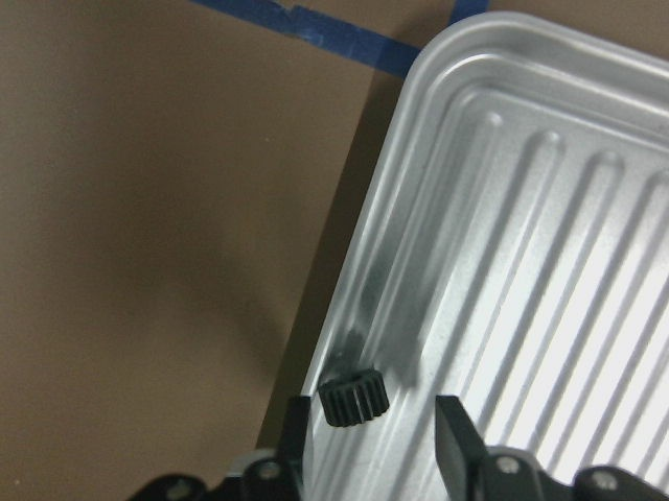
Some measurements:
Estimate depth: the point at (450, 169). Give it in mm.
157 millimetres.
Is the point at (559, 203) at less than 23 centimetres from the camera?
Yep.
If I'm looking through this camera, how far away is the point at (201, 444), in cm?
18.0 centimetres.
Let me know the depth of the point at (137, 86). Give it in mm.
157 millimetres.
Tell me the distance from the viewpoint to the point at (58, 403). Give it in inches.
7.0 inches.
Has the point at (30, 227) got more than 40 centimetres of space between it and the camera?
Nope.
